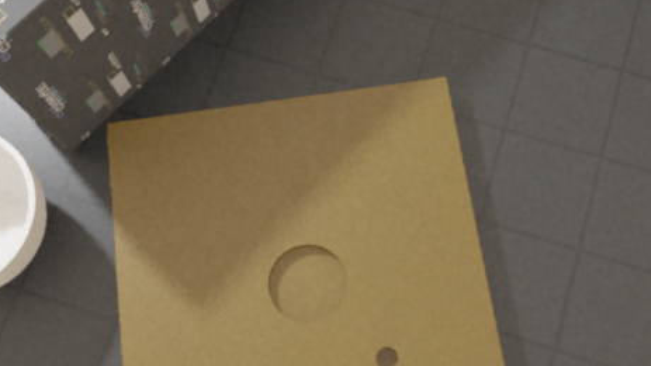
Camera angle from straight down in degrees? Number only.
18
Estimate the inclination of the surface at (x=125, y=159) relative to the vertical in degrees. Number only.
90
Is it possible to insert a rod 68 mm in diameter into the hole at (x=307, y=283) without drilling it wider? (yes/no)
No
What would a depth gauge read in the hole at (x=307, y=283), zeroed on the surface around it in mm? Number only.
5
